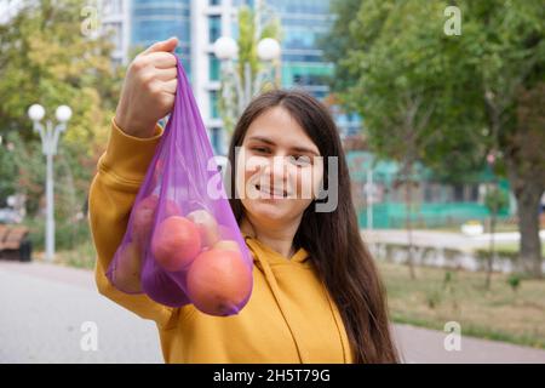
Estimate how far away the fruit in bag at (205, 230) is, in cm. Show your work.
Endpoints: (194, 210), (213, 245)
Actual span ≈ 6.7 cm
Span in the image = √((213 − 194)² + (245 − 210)²) = 40 px
Focal length ≈ 800 px
Depth = focal length × actual span ÷ span in the image = 800 × 6.7 ÷ 40 = 134.0 cm
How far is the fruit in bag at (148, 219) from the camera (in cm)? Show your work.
Endpoints: (136, 237), (174, 203)
Actual span ≈ 8.7 cm
Span in the image = √((174 − 136)² + (237 − 203)²) = 51 px
Depth = focal length × actual span ÷ span in the image = 800 × 8.7 ÷ 51 = 136.5 cm
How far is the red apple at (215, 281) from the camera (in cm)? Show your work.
Endpoints: (219, 247), (219, 316)
Actual span ≈ 11.0 cm
Span in the image = 316 − 247 = 69 px
Depth = focal length × actual span ÷ span in the image = 800 × 11.0 ÷ 69 = 127.5 cm
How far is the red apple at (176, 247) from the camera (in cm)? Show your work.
Endpoints: (176, 216), (176, 271)
Actual span ≈ 9.0 cm
Span in the image = 271 − 216 = 55 px
Depth = focal length × actual span ÷ span in the image = 800 × 9.0 ÷ 55 = 130.9 cm
